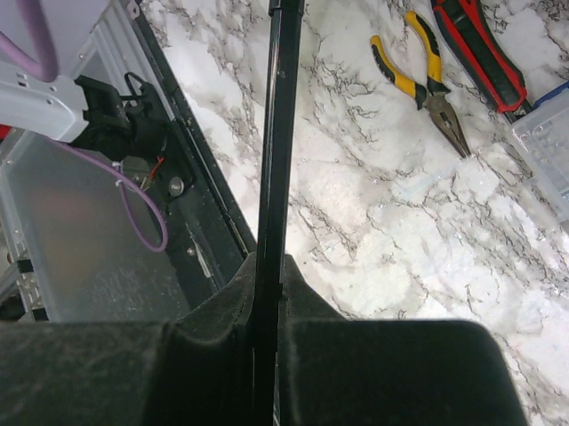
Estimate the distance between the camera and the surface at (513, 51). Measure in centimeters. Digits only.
32.4

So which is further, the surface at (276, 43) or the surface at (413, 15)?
surface at (413, 15)

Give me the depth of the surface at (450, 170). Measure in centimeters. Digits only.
35.1

